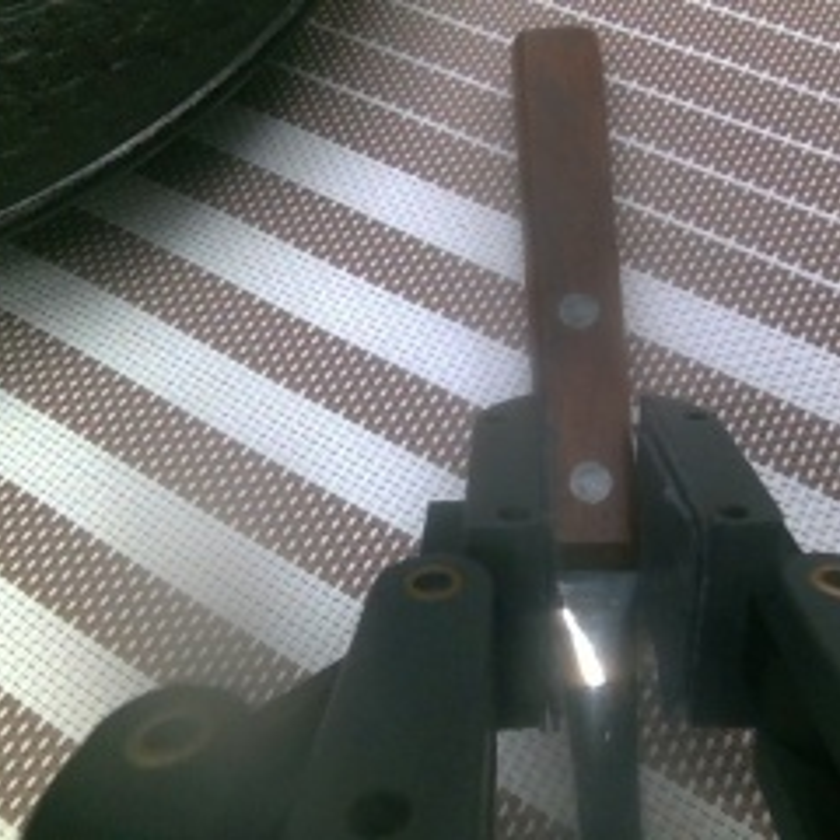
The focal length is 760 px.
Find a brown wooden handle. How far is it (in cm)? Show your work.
Pixel: (575, 306)
Endpoints: (531, 301), (622, 294)
Apparent size = sqrt((622 - 531)^2 + (301 - 294)^2) = 91 px
Real size ≈ 1.2 cm
Distance = focal length * real size / apparent size = 760 * 1.2 / 91 = 10.0 cm
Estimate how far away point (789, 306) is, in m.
0.122
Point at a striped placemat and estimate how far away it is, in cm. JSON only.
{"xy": [127, 428], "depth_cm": 11.8}
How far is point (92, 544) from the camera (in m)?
0.110
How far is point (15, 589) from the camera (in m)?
0.108
